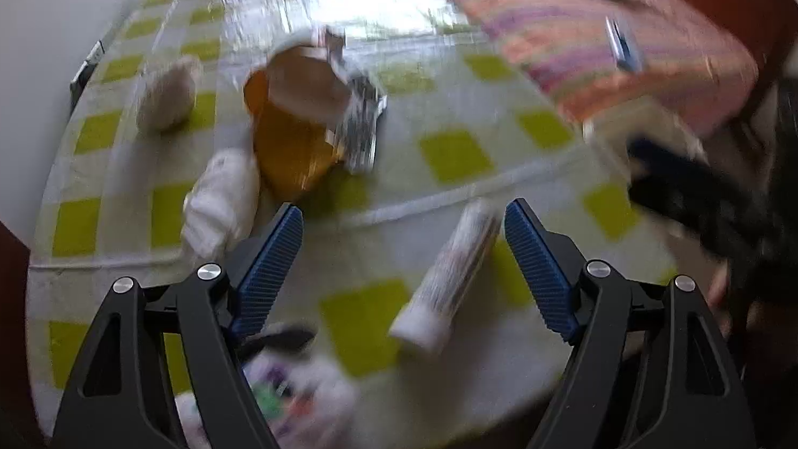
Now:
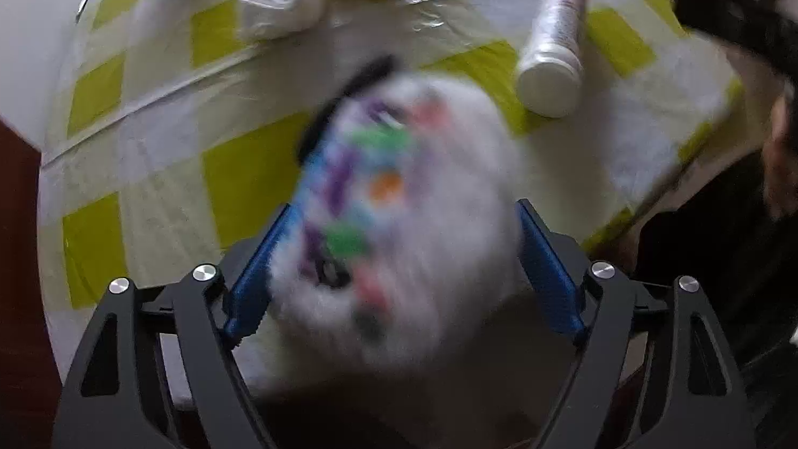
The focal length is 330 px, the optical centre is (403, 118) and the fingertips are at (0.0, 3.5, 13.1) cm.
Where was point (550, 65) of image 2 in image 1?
[413, 335]
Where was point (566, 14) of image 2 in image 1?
[452, 277]
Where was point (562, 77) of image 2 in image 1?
[422, 345]
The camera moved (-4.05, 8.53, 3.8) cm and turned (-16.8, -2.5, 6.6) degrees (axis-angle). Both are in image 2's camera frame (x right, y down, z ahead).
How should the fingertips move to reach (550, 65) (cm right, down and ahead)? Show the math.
Match in image 1: (413, 335)
Lens distortion: too large to triangulate
Depth ≈ 12.9 cm
Right of the camera ≈ 6.3 cm
Down from the camera ≈ -2.3 cm
Offset = (right, down, depth) − fingertips = (6.3, -2.3, 12.9) − (0.0, 3.5, 13.1) = (6.3, -5.8, -0.2) cm
Between the fingers? no
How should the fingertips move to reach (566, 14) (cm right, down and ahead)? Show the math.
Match in image 1: (452, 277)
Lens distortion: too large to triangulate
Depth ≈ 14.9 cm
Right of the camera ≈ 8.4 cm
Down from the camera ≈ -5.3 cm
Offset = (right, down, depth) − fingertips = (8.4, -5.3, 14.9) − (0.0, 3.5, 13.1) = (8.4, -8.8, 1.8) cm
Between the fingers? no
